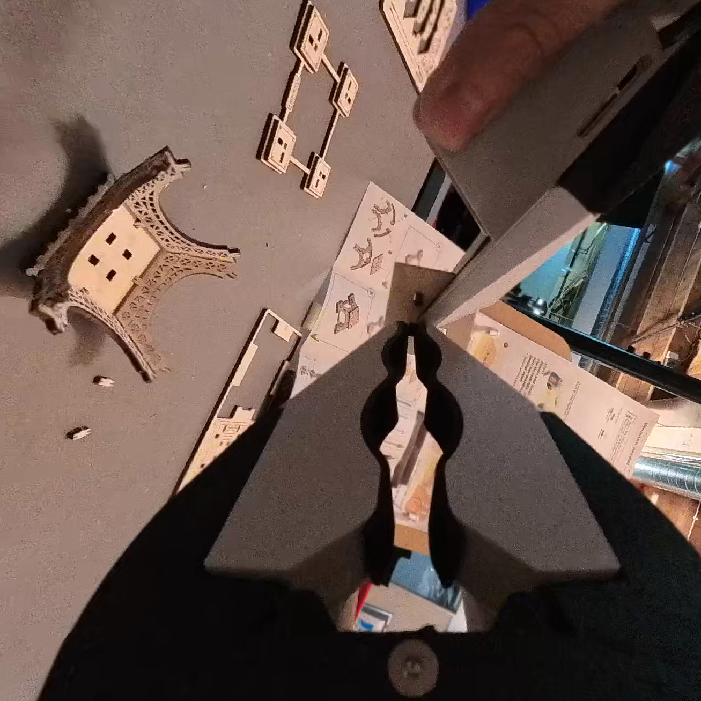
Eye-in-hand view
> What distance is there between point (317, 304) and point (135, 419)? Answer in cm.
around 19.8 centimetres
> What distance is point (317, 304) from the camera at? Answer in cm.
around 41.1 centimetres
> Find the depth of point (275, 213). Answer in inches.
around 11.6 inches
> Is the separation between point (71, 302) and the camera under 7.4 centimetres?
no
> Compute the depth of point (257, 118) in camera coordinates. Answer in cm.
around 24.3 centimetres
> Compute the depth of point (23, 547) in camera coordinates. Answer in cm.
around 21.7 centimetres
